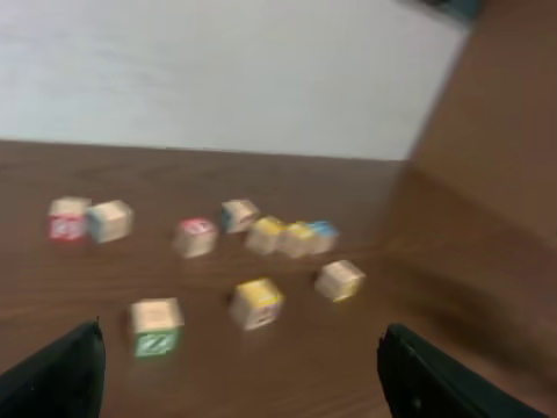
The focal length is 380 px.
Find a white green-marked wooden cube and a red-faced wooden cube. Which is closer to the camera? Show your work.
White green-marked wooden cube: at (156, 314), depth ≈ 29.3 cm
Red-faced wooden cube: at (69, 208), depth ≈ 37.7 cm
Compare the depths: 29.3 < 37.7
Answer: white green-marked wooden cube
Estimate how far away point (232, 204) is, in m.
0.483
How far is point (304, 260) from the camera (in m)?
0.480
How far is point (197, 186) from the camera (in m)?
0.572
